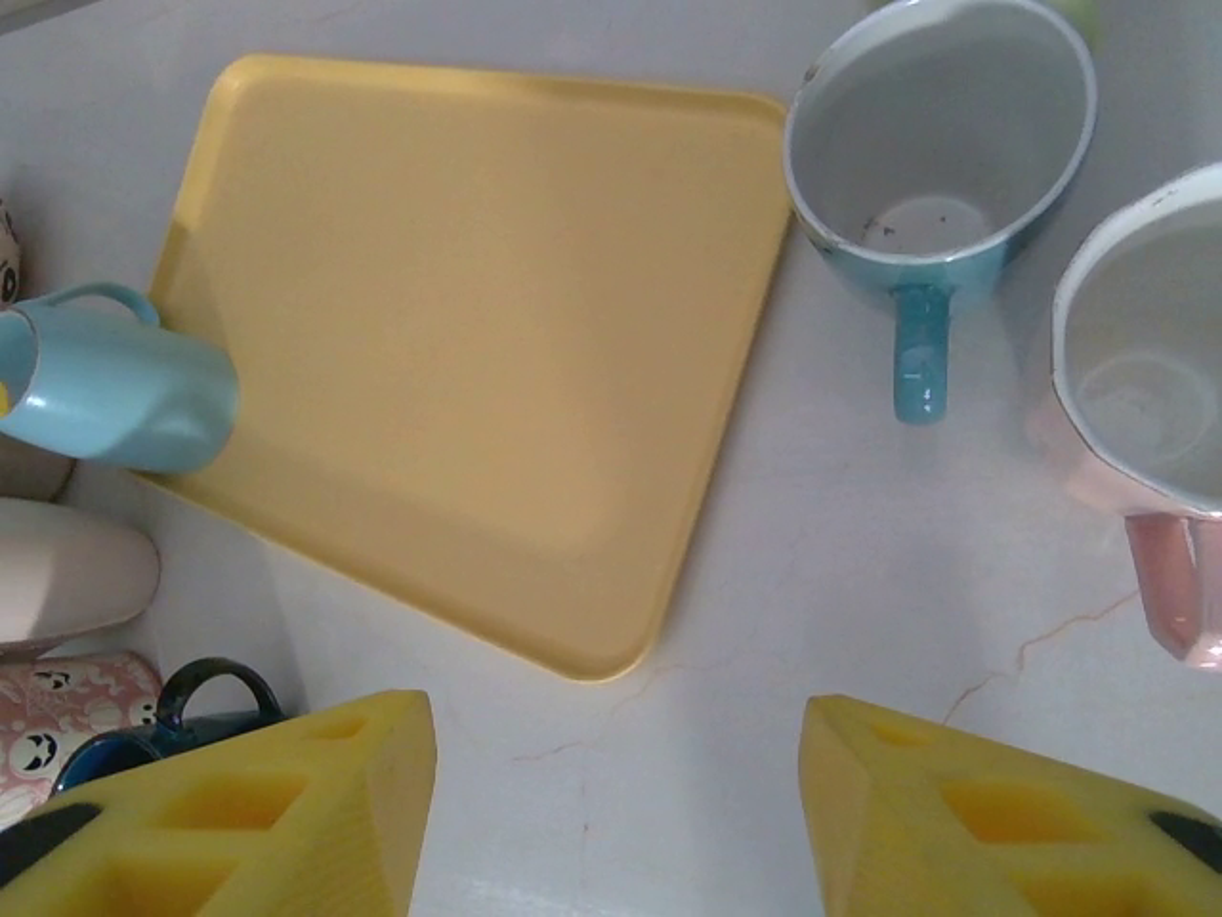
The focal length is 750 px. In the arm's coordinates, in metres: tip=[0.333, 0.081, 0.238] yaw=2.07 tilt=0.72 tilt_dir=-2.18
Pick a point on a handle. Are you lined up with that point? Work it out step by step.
Handle: at (923, 306)
Spot straight below the gripper: (818, 629)
Offset right in the image ≈ 0.043 m
Offset up in the image ≈ 0.097 m
Image right, in the arm's axes = (cos(yaw), sin(yaw)) = (cos(2.07), sin(2.07)) = (-0.479, 0.878)
Image up, in the arm's axes = (-sin(yaw), cos(yaw)) = (-0.878, -0.479)
Move = offset right × image right + offset up × image up = 0.043 × (-0.479, 0.878) + 0.097 × (-0.878, -0.479) = (-0.106, -0.009) m
Goal = tip + move = (0.333, 0.081) + (-0.106, -0.009) = (0.227, 0.072) m
Length of the move = √((-0.106)² + (-0.009)²) = 0.106 m
Lined up (within 0.02 m)? 0.106 ≥ 0.02, so no
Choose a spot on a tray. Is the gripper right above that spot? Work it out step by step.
Tray: at (482, 287)
Spot straight below the gripper: (818, 629)
Offset right in the image ≈ -0.158 m
Offset up in the image ≈ 0.165 m
Image right, in the arm's axes = (cos(yaw), sin(yaw)) = (cos(2.07), sin(2.07)) = (-0.479, 0.878)
Image up, in the arm's axes = (-sin(yaw), cos(yaw)) = (-0.878, -0.479)
Move = offset right × image right + offset up × image up = -0.158 × (-0.479, 0.878) + 0.165 × (-0.878, -0.479) = (-0.069, -0.218) m
Goal = tip + move = (0.333, 0.081) + (-0.069, -0.218) = (0.264, -0.137) m
Length of the move = √((-0.069)² + (-0.218)²) = 0.229 m
Lined up (within 0.02 m)? 0.229 ≥ 0.02, so no
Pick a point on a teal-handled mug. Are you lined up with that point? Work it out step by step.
Teal-handled mug: at (111, 390)
Spot straight below the gripper: (818, 629)
Offset right in the image ≈ -0.327 m
Offset up in the image ≈ 0.109 m
Image right, in the arm's axes = (cos(yaw), sin(yaw)) = (cos(2.07), sin(2.07)) = (-0.479, 0.878)
Image up, in the arm's axes = (-sin(yaw), cos(yaw)) = (-0.878, -0.479)
Move = offset right × image right + offset up × image up = -0.327 × (-0.479, 0.878) + 0.109 × (-0.878, -0.479) = (0.061, -0.339) m
Goal = tip + move = (0.333, 0.081) + (0.061, -0.339) = (0.394, -0.258) m
Length of the move = √(0.061² + (-0.339)²) = 0.344 m
Lined up (within 0.02 m)? 0.344 ≥ 0.02, so no
